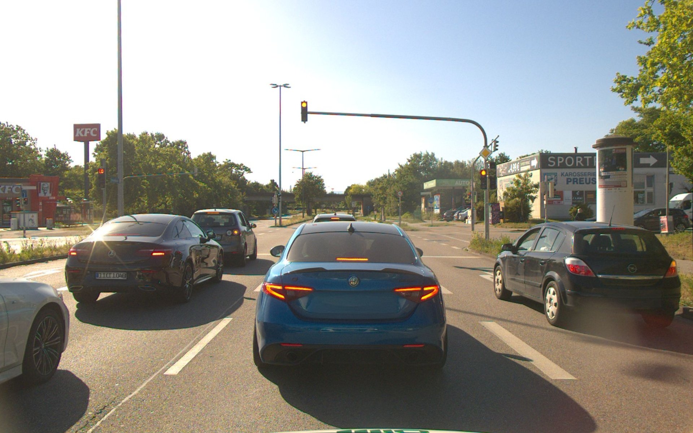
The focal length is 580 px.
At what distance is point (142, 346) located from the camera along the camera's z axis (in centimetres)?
663

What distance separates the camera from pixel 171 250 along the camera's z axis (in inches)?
361

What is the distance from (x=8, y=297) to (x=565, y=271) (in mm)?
6697

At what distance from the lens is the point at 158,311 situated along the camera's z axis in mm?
9052

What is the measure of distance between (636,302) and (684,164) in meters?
11.1

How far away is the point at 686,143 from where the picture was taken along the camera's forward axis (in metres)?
17.8

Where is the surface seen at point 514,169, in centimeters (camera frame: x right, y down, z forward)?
(1776, -455, 6396)

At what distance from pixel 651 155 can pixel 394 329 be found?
58878 mm

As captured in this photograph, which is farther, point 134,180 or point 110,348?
point 134,180

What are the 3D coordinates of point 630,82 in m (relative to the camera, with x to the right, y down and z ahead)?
(12.19, -5.46, 25.59)

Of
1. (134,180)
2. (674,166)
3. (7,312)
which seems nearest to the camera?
(7,312)

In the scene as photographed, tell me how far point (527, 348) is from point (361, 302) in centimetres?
274

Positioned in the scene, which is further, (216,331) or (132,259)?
(132,259)

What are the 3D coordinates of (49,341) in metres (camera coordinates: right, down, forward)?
(-2.72, 1.10, 5.22)

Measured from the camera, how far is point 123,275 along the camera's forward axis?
893 cm

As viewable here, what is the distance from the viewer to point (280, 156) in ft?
202

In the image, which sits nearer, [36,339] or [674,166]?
[36,339]

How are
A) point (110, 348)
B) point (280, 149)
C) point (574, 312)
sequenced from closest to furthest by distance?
point (110, 348) → point (574, 312) → point (280, 149)

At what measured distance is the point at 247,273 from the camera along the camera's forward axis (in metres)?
14.7

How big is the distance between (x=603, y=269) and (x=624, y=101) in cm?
2053

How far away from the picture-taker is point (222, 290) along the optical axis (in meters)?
11.5

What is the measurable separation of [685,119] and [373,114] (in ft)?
38.8

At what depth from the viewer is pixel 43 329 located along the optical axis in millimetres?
5211
